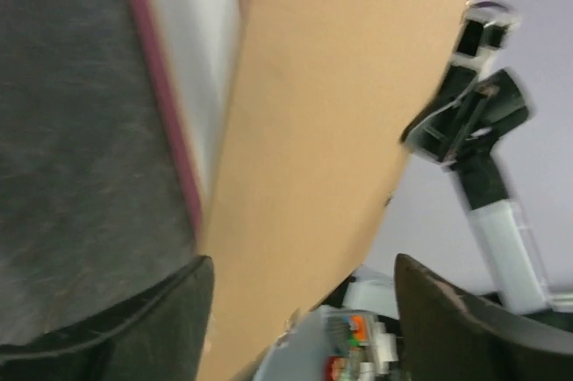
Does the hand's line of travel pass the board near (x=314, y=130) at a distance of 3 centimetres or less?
yes
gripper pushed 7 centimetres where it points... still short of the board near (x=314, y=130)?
yes
